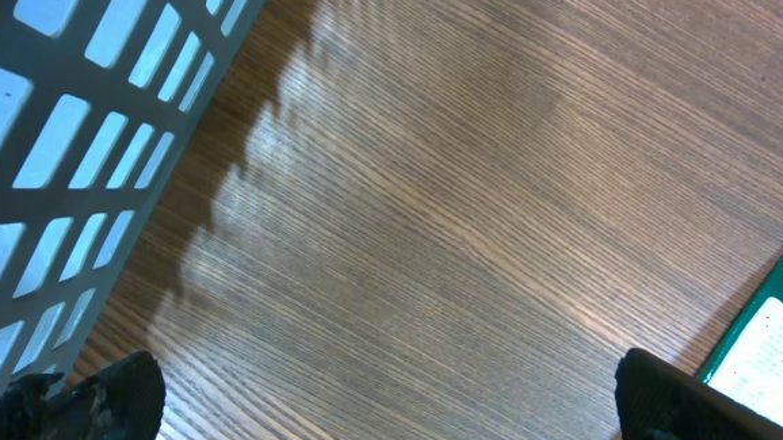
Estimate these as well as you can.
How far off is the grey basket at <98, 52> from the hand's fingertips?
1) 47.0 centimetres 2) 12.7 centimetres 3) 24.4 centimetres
2)
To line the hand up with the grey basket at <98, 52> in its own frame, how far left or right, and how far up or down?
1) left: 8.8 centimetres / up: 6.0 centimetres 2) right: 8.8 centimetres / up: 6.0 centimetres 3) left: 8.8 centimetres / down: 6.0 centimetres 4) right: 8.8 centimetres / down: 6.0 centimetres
1)
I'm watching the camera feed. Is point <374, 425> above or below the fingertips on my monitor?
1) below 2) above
1)
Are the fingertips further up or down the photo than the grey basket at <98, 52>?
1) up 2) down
2)
